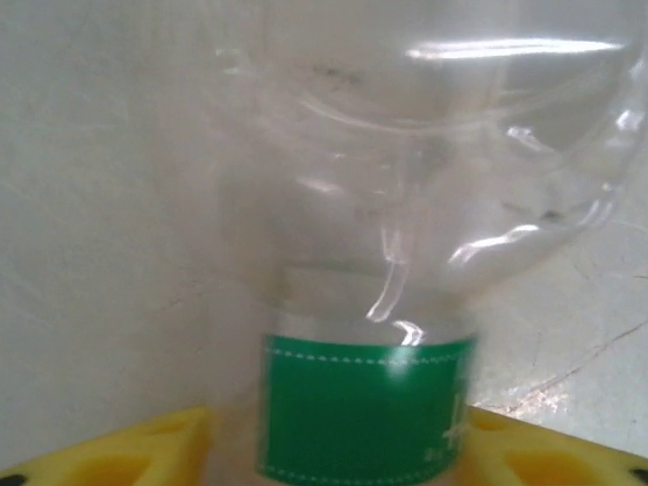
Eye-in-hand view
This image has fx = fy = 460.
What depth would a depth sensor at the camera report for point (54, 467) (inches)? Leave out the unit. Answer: 2.5
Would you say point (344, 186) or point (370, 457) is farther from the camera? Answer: point (344, 186)
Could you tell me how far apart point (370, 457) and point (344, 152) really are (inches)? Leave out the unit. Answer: 2.2
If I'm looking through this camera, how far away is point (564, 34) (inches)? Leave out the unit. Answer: 4.0
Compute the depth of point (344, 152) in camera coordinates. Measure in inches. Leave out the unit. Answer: 3.7
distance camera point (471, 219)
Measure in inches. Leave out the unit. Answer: 3.9
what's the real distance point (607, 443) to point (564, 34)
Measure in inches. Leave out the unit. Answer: 3.7
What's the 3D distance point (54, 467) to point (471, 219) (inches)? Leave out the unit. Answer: 3.4
